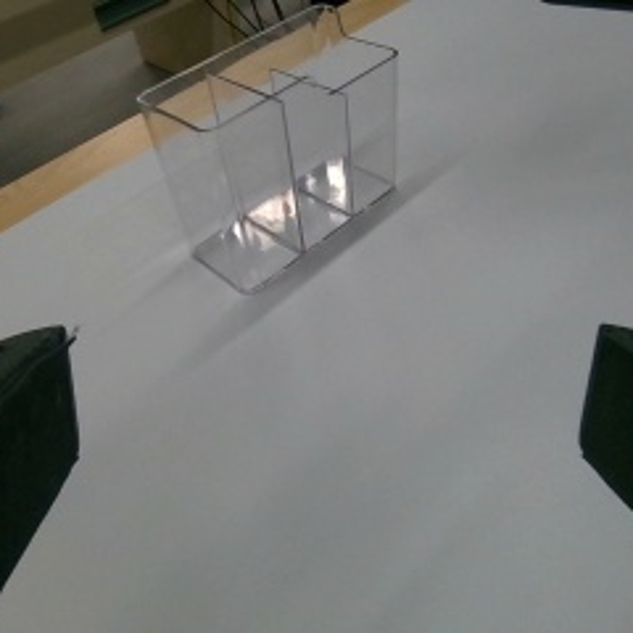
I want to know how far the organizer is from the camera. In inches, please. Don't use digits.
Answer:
Ten inches
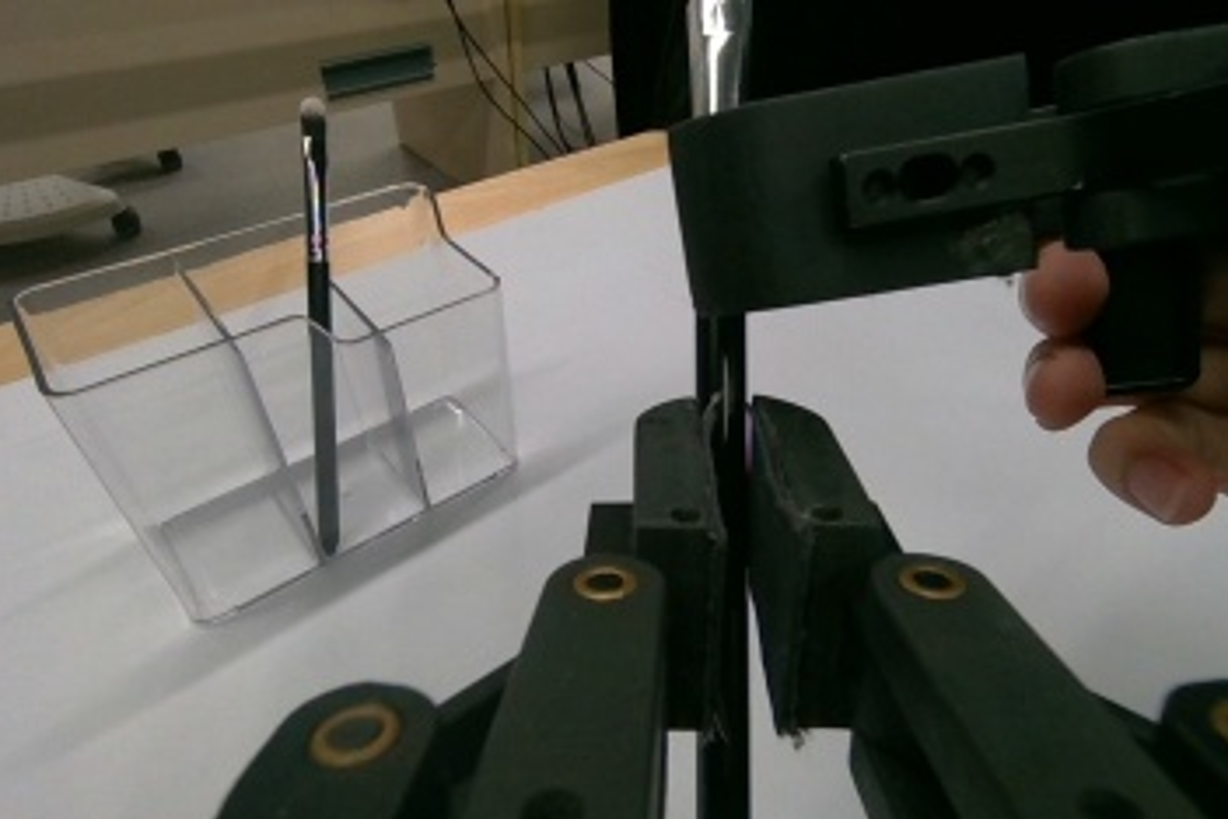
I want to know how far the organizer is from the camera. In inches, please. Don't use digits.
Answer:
Eight inches
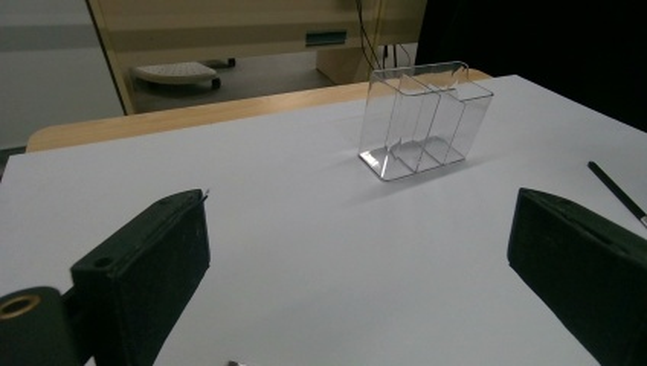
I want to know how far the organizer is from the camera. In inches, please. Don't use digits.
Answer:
Twelve inches
